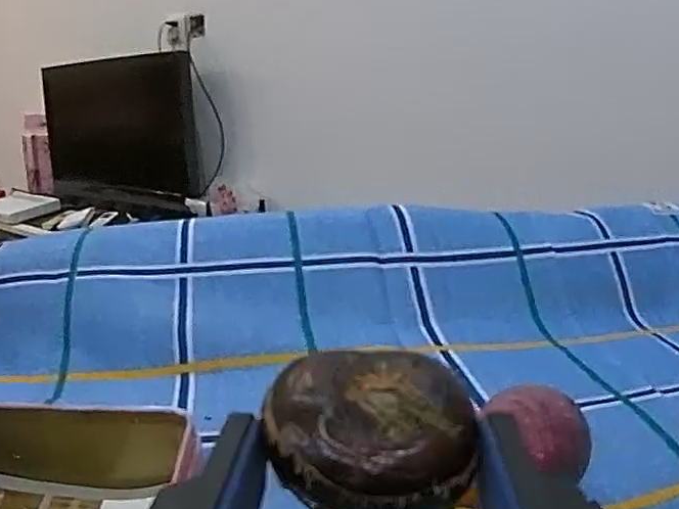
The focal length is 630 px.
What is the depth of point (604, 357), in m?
0.371
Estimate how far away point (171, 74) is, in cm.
169.4
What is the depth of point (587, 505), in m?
0.087
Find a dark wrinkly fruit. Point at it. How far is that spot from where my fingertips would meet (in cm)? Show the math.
Where the fingertips would meet: pixel (369, 435), depth ≈ 13.1 cm
Dark wrinkly fruit: pixel (373, 437), depth ≈ 10.6 cm
Forward = object depth - fingertip depth = 10.6 - 13.1 = -2.5 cm
Right of the fingertips ≈ 0.1 cm
Down from the fingertips ≈ -0.6 cm
Straight-line distance = √(forward² + right² + down²) = √((-2.5)² + 0.1² + (-0.6)²) = 2.6 cm
